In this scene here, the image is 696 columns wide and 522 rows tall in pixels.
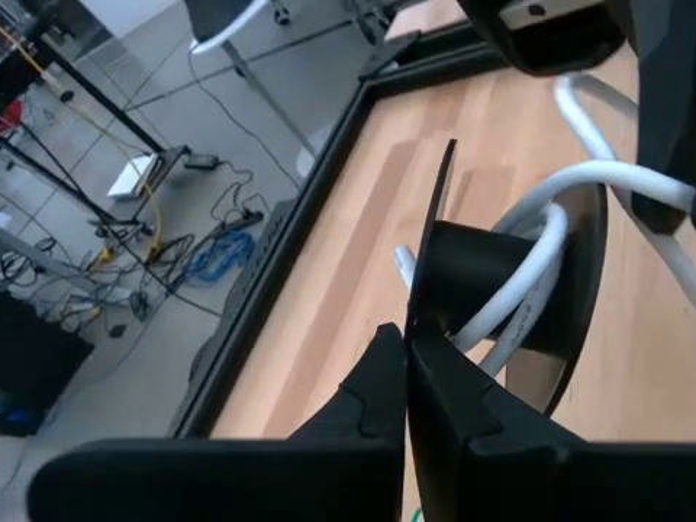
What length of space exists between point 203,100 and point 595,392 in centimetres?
353.6

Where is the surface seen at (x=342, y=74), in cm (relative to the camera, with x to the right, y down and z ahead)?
(-2.4, -93.4, 236.2)

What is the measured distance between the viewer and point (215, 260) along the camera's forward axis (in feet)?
6.50

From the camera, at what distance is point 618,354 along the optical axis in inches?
9.05

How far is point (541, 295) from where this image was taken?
11.1 cm

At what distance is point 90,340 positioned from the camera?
2223 millimetres

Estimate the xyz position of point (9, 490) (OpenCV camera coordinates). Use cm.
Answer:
(-134.2, 91.2, 188.2)

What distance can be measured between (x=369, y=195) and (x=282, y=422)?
0.21m

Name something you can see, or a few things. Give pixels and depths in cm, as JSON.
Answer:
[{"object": "short hub", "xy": [463, 270], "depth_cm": 11.2}]

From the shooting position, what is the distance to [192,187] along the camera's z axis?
258.6 cm

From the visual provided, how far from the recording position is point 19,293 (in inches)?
92.06

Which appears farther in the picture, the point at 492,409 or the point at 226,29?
the point at 226,29

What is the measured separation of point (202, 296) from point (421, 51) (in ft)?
5.24

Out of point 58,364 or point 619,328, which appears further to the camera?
point 58,364

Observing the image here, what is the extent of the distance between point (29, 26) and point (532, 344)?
261.1cm

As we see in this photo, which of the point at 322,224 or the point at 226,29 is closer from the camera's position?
the point at 322,224

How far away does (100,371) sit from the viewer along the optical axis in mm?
2009

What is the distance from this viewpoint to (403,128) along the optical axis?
1.481ft
